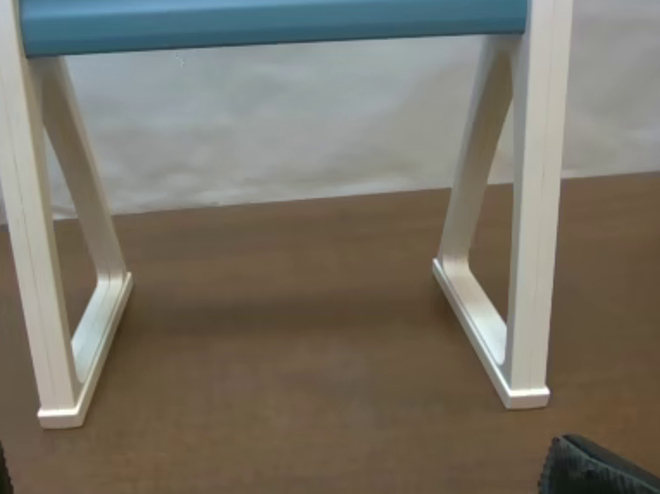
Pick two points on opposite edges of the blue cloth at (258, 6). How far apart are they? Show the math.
True size ≈ 25.3 cm
Edge pixels: (21, 6), (526, 6)
Apparent size = 526 - 21 = 505 px
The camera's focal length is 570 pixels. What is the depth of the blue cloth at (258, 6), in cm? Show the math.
Distance = focal length * true size / apparent size = 570 * 25.3 / 505 = 28.6 cm
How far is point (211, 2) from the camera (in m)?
0.284
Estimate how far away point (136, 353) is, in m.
0.400
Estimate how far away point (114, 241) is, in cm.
43.9
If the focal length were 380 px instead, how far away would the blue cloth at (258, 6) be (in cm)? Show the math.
Distance = focal length * true size / apparent size = 380 * 25.3 / 505 = 19.0 cm
